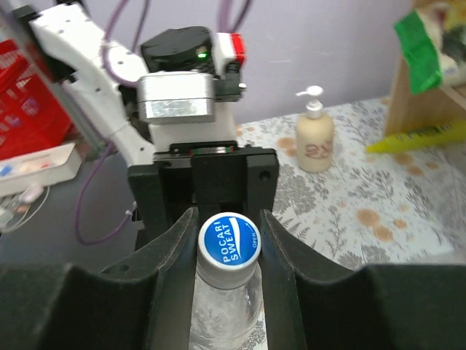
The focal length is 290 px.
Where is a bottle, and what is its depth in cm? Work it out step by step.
Position in the image: (314, 125)
Edges: (296, 129), (333, 129)
Size in pixels = 333 - 296 = 37 px
Actual size ≈ 7.3 cm
Depth = focal length * actual size / size in pixels = 290 * 7.3 / 37 = 57.2 cm
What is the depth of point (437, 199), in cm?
53.3
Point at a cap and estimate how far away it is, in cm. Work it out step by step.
Position in the image: (228, 243)
Edges: (227, 289), (231, 212)
Size in pixels = sqrt((231 - 227)^2 + (289 - 212)^2) = 77 px
Actual size ≈ 3.5 cm
Depth = focal length * actual size / size in pixels = 290 * 3.5 / 77 = 13.2 cm
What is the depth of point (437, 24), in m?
0.420
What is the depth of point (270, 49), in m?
0.713
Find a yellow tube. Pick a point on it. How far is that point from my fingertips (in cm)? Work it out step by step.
Where the fingertips would meet: at (230, 215), depth ≈ 14.9 cm
Yellow tube: at (448, 133), depth ≈ 59.8 cm
Forward = object depth - fingertip depth = 59.8 - 14.9 = 44.9 cm
Right of the fingertips ≈ 45.8 cm
Down from the fingertips ≈ -11.4 cm
Distance = sqrt(forward^2 + right^2 + down^2) = sqrt(44.9^2 + 45.8^2 + (-11.4)^2) = 65.1 cm
